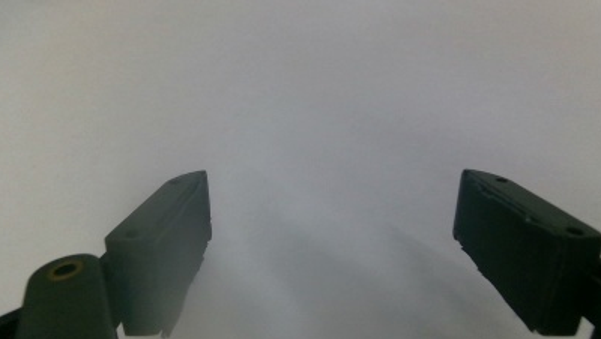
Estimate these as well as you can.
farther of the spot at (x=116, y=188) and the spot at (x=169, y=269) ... The spot at (x=116, y=188).
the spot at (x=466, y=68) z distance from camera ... 7 in.
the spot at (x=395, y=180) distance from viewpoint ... 5 in.
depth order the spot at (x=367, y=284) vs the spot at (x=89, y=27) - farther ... The spot at (x=89, y=27).
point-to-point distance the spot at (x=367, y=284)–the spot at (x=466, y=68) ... 5 in.
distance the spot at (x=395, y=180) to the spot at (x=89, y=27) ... 9 in.
